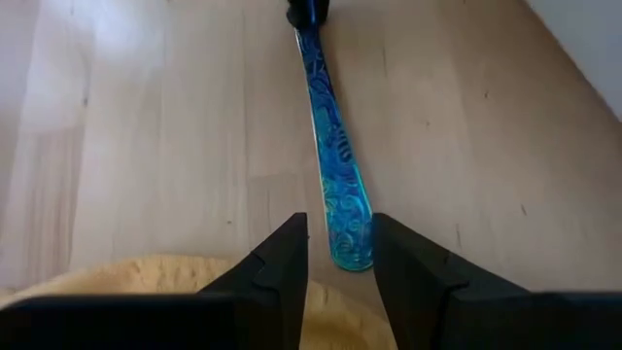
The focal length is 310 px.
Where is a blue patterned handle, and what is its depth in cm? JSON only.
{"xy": [346, 203], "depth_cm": 12.3}
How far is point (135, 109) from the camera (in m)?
0.168
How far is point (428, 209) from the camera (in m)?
0.123
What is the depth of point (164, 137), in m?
0.159
